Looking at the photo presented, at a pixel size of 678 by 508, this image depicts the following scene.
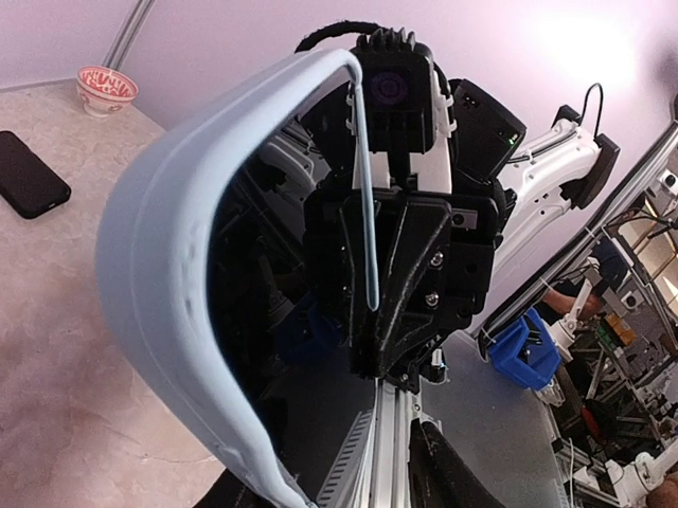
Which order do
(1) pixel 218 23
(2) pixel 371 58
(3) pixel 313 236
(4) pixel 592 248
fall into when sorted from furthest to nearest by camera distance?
(4) pixel 592 248, (1) pixel 218 23, (3) pixel 313 236, (2) pixel 371 58

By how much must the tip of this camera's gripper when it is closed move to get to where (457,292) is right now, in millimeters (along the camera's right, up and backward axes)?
(56, 32, -84)

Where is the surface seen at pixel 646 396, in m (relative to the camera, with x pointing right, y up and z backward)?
(2.727, -1.261, -2.372)

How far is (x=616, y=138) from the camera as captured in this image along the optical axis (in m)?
0.582

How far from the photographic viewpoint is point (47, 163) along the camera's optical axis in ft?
1.172

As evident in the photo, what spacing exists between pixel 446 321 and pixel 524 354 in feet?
2.415

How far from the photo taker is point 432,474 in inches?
2.66

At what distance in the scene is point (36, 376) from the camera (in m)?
0.207

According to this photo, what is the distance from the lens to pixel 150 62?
64.1cm

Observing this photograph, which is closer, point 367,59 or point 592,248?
point 367,59

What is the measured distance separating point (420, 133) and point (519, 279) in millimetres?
706

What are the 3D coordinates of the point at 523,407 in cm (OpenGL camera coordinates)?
(40.3, -33.6, -70.7)

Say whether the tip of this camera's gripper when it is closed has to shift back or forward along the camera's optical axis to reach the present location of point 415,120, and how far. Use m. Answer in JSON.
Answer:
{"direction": "forward", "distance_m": 0.051}

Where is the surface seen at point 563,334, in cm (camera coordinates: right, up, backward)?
(83.7, -30.2, -121.5)

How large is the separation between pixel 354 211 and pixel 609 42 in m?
0.726

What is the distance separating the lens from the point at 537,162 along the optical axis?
338 mm

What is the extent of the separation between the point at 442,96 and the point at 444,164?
36 mm

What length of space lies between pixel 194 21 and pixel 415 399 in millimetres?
778

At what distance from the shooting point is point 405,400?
1.587 feet

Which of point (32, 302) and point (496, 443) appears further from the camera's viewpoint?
point (496, 443)

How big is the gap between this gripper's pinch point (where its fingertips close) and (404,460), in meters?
0.363

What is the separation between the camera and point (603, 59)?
1.716 ft

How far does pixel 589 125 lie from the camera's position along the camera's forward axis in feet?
1.909

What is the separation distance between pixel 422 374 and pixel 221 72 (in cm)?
65.1

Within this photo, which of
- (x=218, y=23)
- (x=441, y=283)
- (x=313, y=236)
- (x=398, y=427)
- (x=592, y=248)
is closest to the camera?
(x=441, y=283)

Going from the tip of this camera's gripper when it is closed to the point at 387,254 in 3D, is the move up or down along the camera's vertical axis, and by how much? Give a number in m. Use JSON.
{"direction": "up", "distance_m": 0.051}
